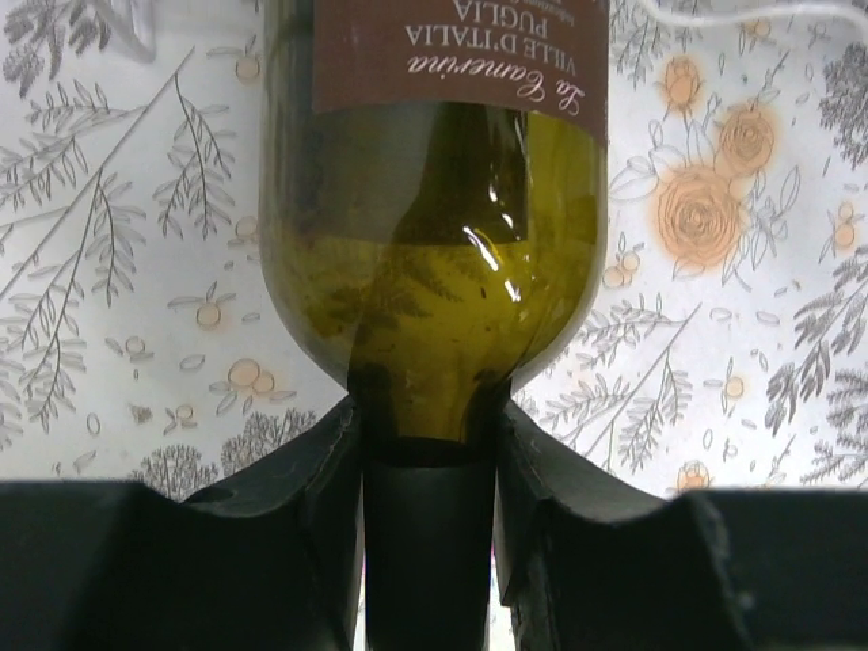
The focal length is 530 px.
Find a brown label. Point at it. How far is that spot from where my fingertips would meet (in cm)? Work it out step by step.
Where the fingertips would meet: pixel (429, 399), depth ≈ 14.9 cm
Brown label: pixel (525, 54), depth ≈ 8.3 cm
Forward = object depth − fingertip depth = 8.3 − 14.9 = -6.6 cm
Right of the fingertips ≈ 1.6 cm
Down from the fingertips ≈ -6.3 cm
Distance = √(forward² + right² + down²) = √((-6.6)² + 1.6² + (-6.3)²) = 9.3 cm
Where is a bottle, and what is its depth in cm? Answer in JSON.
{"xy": [431, 202], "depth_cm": 8.5}
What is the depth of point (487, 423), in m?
0.11
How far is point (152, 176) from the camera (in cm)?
18.1
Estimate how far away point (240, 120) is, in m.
0.19
